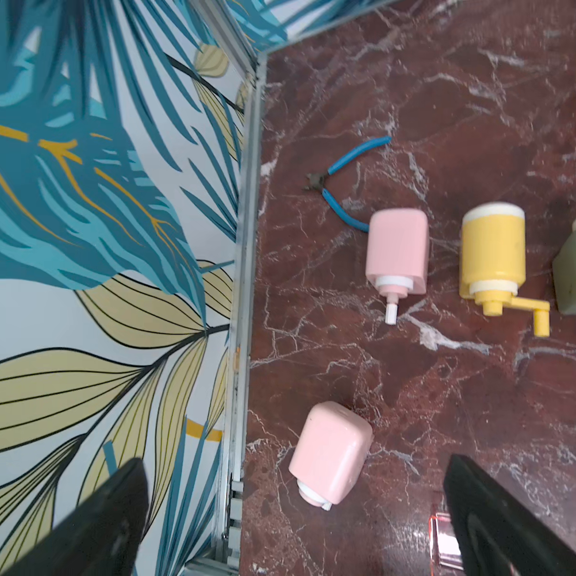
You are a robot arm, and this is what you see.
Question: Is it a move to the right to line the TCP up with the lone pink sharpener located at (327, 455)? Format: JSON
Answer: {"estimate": true}

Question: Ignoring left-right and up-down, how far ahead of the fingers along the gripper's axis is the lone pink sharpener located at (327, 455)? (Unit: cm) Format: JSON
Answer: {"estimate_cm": 12.8}

